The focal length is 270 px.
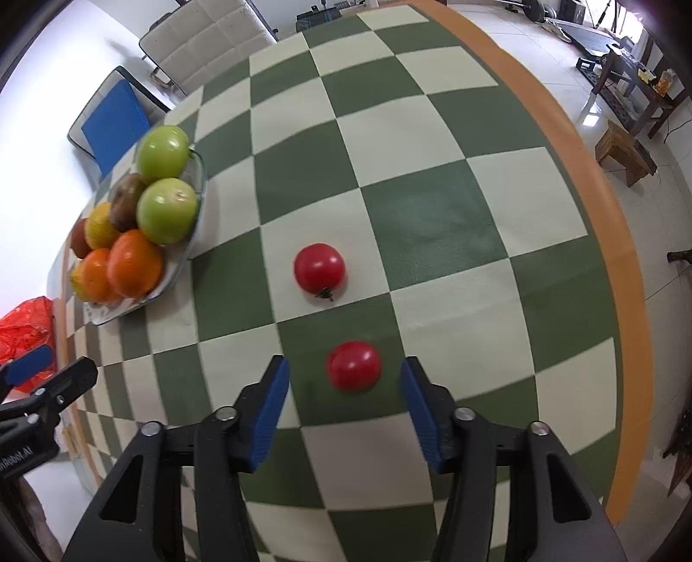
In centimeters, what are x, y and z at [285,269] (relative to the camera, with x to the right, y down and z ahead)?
(-4.0, -1.7, 18.2)

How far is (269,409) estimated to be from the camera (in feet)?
0.283

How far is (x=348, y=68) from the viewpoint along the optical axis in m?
0.193

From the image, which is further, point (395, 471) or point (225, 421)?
point (395, 471)

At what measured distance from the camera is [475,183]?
152 mm

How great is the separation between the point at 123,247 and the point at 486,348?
0.283m

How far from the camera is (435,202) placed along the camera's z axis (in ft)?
0.519

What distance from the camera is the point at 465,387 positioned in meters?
0.141

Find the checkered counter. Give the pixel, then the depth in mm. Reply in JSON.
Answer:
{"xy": [432, 225], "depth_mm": 157}

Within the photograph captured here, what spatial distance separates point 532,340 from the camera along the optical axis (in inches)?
5.19

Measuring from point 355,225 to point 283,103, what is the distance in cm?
16.0

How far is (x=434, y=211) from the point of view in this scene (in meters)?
0.158

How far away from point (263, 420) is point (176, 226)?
163 mm

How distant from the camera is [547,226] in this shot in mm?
135

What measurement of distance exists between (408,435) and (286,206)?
179 millimetres

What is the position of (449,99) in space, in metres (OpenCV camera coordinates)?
(0.087, -0.159, 0.162)

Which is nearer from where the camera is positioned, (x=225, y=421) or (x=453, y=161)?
(x=225, y=421)

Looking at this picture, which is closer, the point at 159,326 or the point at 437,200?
the point at 437,200
